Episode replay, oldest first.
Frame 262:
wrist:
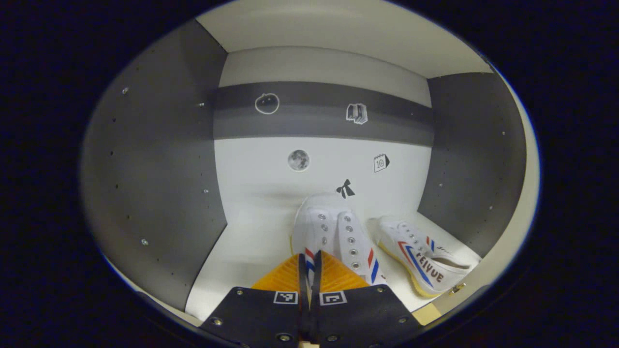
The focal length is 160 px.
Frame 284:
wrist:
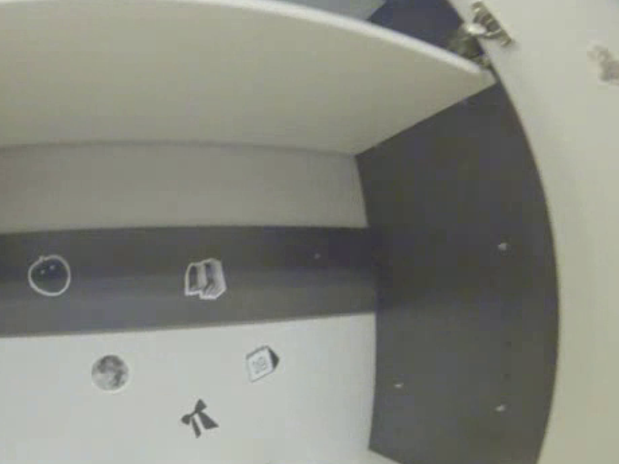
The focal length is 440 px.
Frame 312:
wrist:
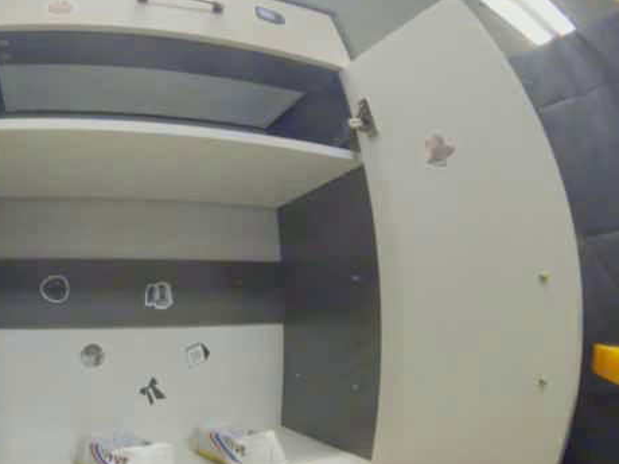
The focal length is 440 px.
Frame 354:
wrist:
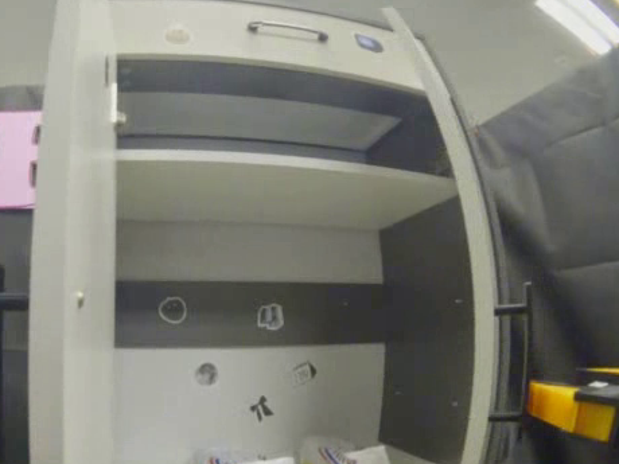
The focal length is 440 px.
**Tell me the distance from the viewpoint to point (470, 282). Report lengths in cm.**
64.0 centimeters

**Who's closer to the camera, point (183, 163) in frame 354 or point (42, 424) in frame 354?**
point (42, 424) in frame 354

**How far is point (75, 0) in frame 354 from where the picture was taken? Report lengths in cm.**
21.6 centimeters

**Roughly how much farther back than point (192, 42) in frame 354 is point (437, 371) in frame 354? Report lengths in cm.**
10.2 centimeters

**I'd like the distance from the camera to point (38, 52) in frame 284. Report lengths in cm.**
24.5 centimeters

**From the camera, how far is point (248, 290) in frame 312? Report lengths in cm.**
75.0 centimeters

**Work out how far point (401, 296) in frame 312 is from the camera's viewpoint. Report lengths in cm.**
54.5 centimeters

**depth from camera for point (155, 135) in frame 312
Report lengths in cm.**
45.4 centimeters

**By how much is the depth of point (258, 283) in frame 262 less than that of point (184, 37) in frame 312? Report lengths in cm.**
45.7 centimeters

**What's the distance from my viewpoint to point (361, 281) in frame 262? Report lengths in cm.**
7.8 centimeters

